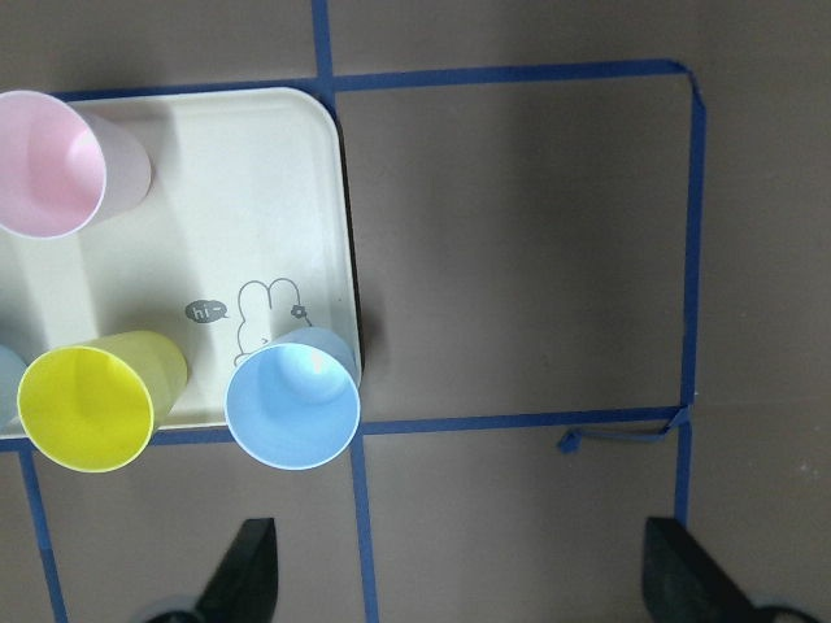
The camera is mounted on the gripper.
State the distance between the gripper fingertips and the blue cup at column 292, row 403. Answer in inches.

10.8

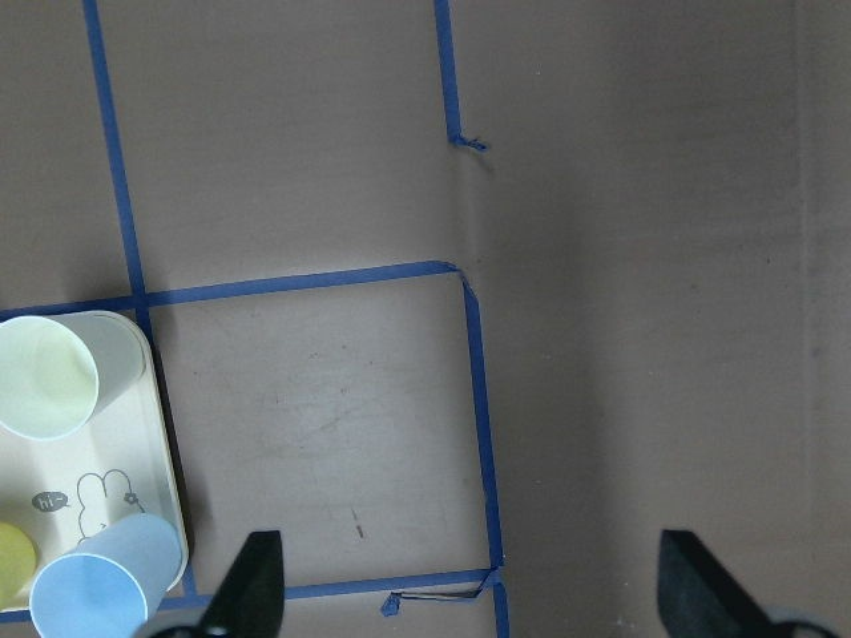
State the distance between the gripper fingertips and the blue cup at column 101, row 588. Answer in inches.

16.2

